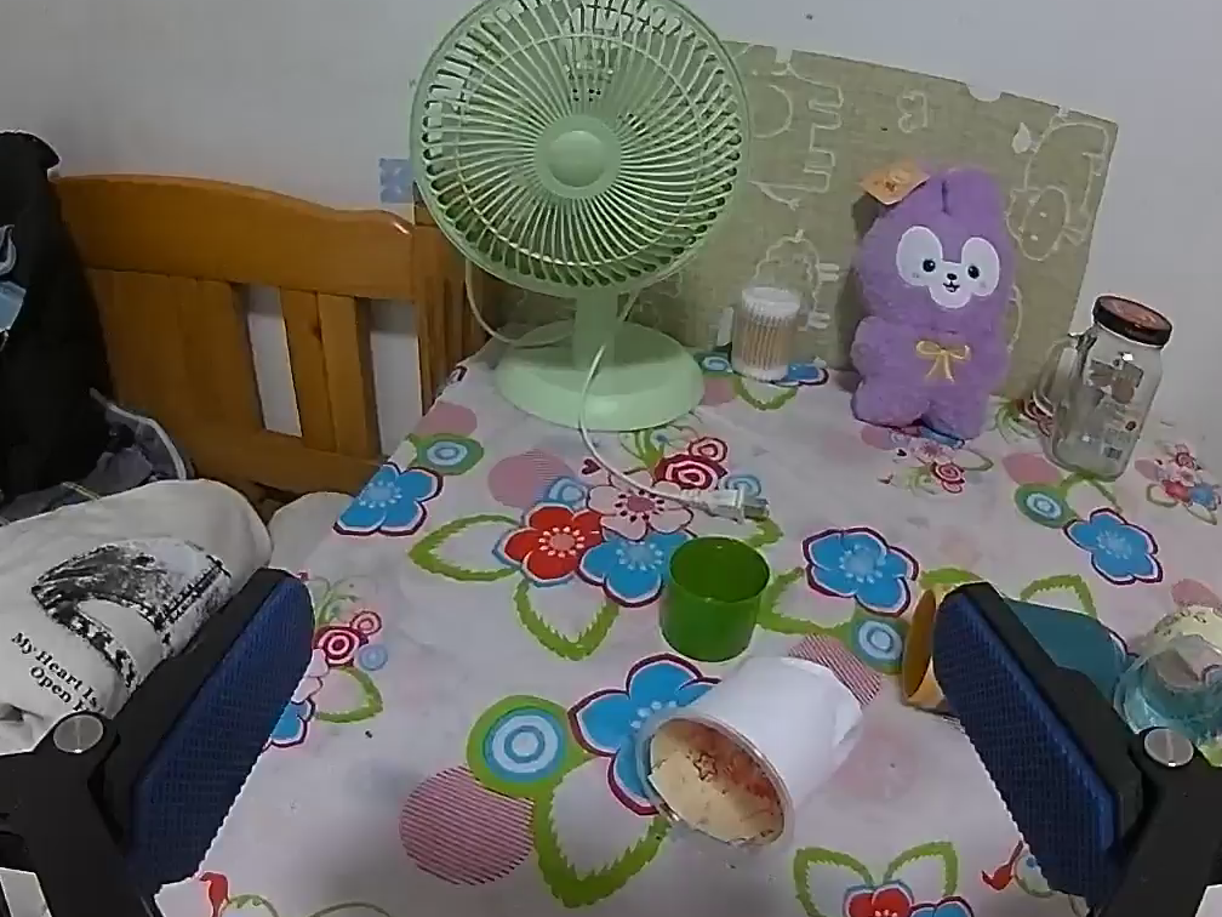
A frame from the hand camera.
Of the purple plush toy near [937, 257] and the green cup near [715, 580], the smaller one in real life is the green cup.
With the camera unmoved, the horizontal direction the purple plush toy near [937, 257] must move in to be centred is left.
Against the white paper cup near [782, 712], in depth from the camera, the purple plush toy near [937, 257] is farther.
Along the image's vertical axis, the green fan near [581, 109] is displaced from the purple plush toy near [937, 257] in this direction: up.
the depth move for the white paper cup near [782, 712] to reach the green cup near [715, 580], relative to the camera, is farther
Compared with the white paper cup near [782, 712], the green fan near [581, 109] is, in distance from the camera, farther.
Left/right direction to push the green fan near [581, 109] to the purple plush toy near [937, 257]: right.
